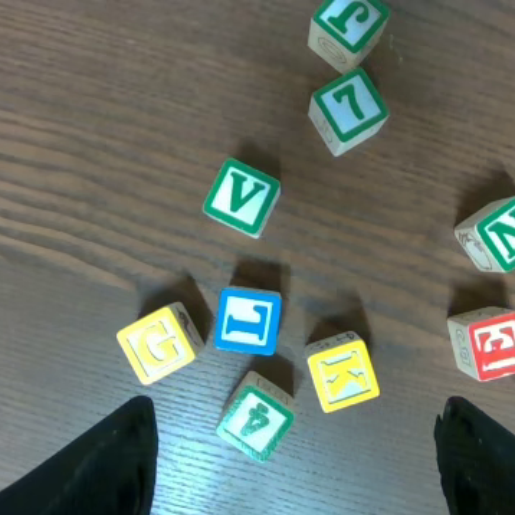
Query: If I want to set a napkin beside the blue block at 248,325 on the side away from the yellow block at 340,366, which side of the blue block at 248,325 is that in the image, left or right?
Result: left
Query: With x increasing rightward in the image, would sorting the list [the yellow block at 340,366, the blue block at 248,325] by descending x leave it unchanged?
Result: yes
